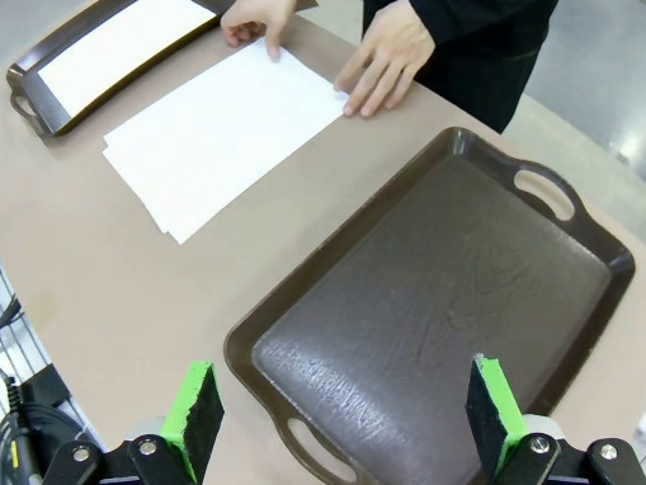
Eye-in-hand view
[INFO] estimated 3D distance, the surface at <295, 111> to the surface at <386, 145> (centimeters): 12
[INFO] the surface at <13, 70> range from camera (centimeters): 61
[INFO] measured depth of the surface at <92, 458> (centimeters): 8
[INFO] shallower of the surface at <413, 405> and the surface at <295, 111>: surface at <413, 405>
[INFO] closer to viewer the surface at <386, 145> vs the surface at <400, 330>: surface at <400, 330>
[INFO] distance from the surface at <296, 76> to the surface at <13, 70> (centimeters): 50
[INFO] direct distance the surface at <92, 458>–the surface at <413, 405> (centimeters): 36
